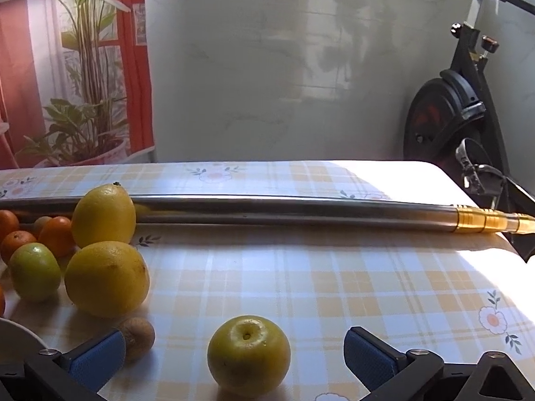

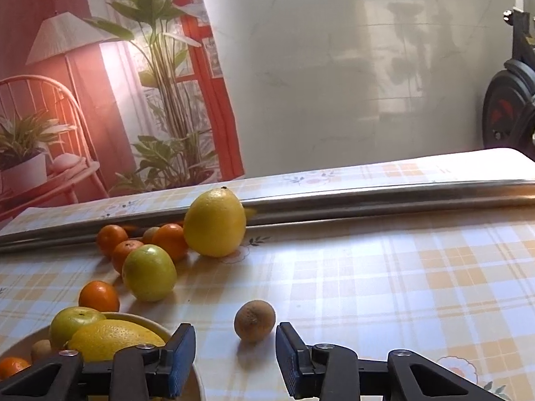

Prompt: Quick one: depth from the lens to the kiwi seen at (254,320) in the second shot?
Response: 22 cm

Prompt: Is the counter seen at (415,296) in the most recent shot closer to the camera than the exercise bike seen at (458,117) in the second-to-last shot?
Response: yes

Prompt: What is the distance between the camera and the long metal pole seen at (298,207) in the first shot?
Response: 31 cm

